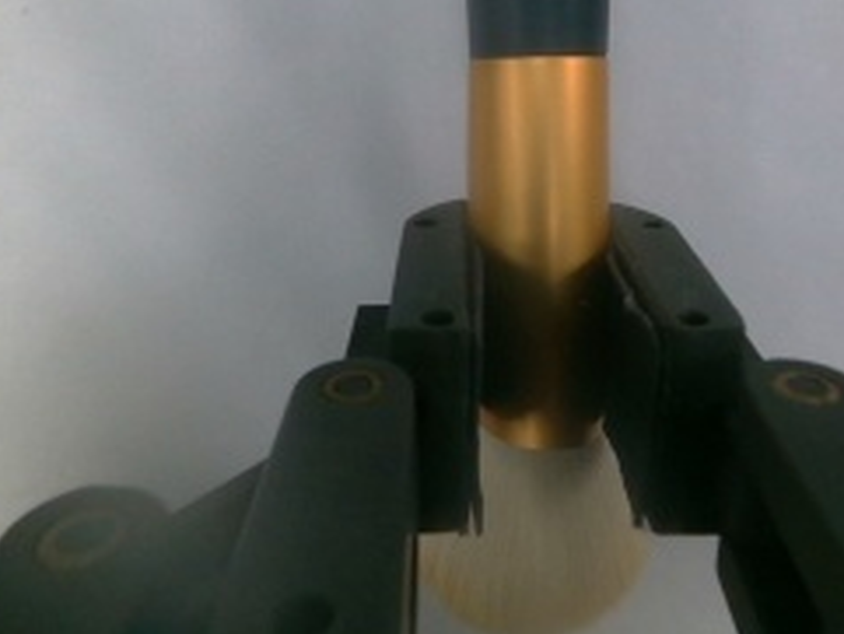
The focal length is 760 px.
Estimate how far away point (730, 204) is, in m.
0.120
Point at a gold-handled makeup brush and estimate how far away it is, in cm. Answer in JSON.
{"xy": [530, 579], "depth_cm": 7.7}
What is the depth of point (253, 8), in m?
0.117
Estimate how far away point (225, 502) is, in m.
0.065
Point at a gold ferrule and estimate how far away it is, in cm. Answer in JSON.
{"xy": [541, 96], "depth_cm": 7.2}
